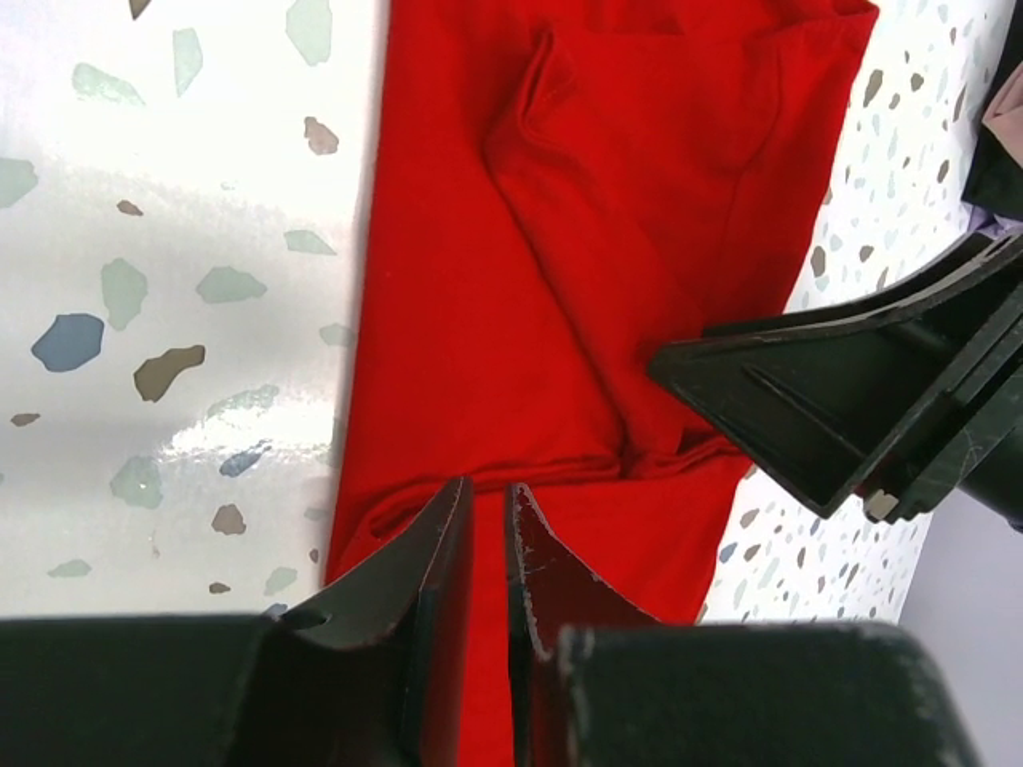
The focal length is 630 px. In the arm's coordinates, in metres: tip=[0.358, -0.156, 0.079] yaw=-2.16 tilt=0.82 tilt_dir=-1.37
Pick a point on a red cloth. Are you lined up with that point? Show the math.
Red cloth: at (605, 168)
Spot straight below the gripper: (370, 418)
Error right in the image ≈ 0.097 m
Error up in the image ≈ 0.078 m
Image right, in the arm's axes = (cos(yaw), sin(yaw)) = (cos(-2.16), sin(-2.16)) = (-0.556, -0.831)
Image up, in the arm's axes = (-sin(yaw), cos(yaw)) = (0.831, -0.556)
Move = error right × image right + error up × image up = 0.097 × (-0.556, -0.831) + 0.078 × (0.831, -0.556) = (0.011, -0.124) m
Target = tip + move = (0.358, -0.156) + (0.011, -0.124) = (0.369, -0.280) m
Length of the move = √(0.011² + (-0.124)²) = 0.124 m
Lined up (within 0.02 m)? 0.124 ≥ 0.02, so no
